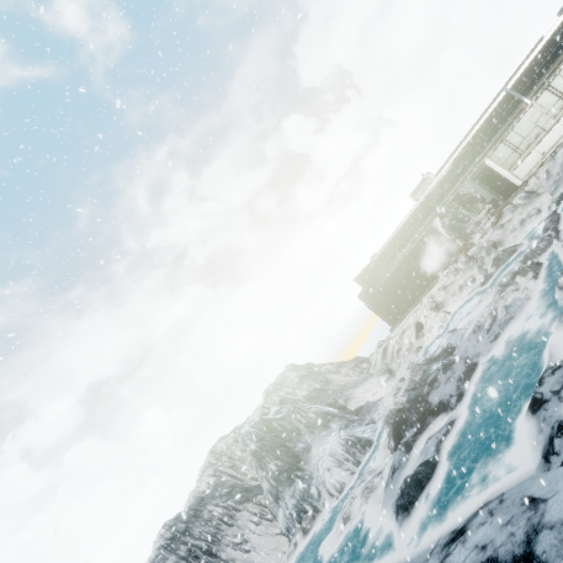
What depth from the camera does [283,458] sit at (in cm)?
2284

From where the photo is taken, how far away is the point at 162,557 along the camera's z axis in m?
21.3

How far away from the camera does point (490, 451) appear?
10022 millimetres

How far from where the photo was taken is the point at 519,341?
40.8ft

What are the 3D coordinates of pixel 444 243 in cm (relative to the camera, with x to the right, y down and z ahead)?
(1151, -275, 2668)

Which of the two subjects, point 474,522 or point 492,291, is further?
point 492,291

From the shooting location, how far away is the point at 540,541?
615cm

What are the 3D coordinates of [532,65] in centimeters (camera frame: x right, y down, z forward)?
(1581, -1352, 2231)

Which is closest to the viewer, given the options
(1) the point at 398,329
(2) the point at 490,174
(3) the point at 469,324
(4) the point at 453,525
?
(4) the point at 453,525

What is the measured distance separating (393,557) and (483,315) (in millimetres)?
9283

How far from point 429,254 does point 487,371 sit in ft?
51.8

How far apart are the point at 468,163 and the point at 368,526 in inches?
1153

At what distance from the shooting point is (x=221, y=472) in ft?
87.6

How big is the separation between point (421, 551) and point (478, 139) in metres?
24.5

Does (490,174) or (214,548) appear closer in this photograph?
(214,548)

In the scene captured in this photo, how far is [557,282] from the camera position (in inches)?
472

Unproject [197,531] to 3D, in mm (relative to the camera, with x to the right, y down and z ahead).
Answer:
(-4204, 12905, 22482)

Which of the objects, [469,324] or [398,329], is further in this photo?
[398,329]

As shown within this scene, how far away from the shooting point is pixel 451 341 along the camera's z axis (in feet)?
58.7

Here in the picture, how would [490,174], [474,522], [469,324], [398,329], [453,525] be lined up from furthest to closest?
[398,329], [490,174], [469,324], [453,525], [474,522]

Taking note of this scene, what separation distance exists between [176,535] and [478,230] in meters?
24.8

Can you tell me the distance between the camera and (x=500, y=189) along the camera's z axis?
23.9 metres

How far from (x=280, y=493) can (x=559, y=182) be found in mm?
21513
